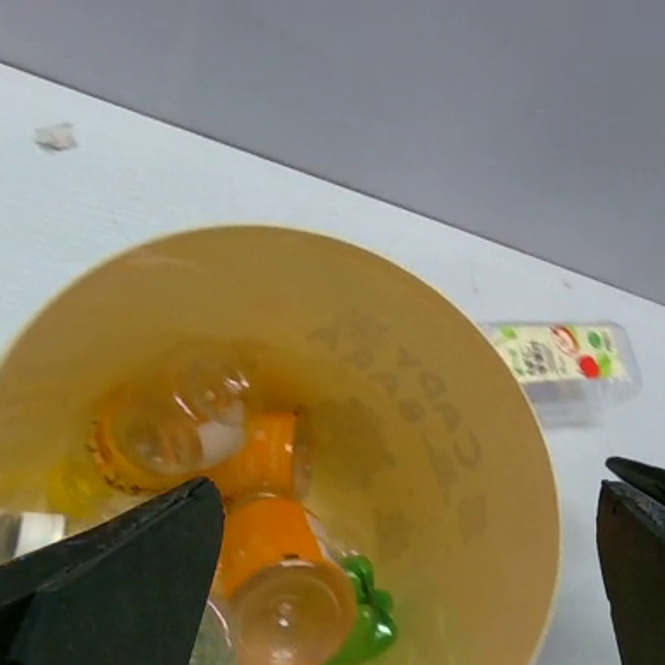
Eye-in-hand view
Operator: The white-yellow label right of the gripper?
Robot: yes
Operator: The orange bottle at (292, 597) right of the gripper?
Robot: no
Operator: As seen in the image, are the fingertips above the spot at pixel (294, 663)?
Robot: yes
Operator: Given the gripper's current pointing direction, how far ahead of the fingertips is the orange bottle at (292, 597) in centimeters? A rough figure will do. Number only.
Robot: 5
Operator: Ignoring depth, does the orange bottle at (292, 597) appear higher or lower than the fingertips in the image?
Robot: lower
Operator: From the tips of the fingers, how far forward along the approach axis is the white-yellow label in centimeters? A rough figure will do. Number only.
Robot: 33
